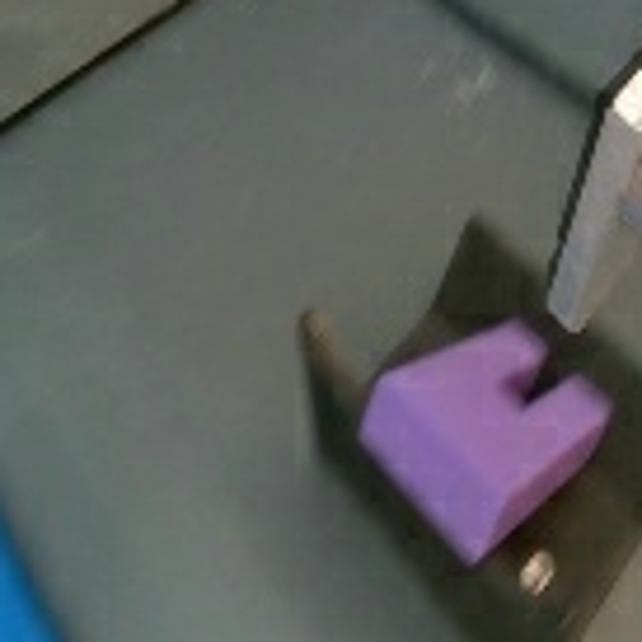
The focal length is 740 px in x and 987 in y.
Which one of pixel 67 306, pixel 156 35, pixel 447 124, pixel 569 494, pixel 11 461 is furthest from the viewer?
pixel 156 35

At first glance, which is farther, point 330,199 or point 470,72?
point 470,72

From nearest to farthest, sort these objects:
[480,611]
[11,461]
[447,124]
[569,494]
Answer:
[480,611] < [569,494] < [11,461] < [447,124]

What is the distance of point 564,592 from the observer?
0.946ft

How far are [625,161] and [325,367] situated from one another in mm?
178

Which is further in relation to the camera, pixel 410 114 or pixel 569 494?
pixel 410 114

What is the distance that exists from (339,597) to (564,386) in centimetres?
11.3

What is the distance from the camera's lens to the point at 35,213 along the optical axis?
41.2cm

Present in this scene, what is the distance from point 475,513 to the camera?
0.766ft

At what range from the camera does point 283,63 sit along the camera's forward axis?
455 millimetres

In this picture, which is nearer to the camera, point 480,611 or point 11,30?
point 480,611

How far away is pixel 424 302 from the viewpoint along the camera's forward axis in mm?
366

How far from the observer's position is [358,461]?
0.963 feet

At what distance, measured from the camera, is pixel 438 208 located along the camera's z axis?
39.2 cm

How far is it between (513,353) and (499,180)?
4.59 inches

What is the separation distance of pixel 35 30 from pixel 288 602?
0.992ft

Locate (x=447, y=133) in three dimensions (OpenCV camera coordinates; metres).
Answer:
(0.073, -0.081, 0.417)

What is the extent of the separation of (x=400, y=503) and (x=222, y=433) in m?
0.098

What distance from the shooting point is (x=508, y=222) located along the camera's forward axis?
1.261 feet

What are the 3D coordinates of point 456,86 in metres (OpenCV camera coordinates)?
(0.082, -0.106, 0.434)

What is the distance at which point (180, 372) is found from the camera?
0.358 metres

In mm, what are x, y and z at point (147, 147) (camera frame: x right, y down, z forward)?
(-101, -76, 429)

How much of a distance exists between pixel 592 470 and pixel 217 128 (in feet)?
0.829
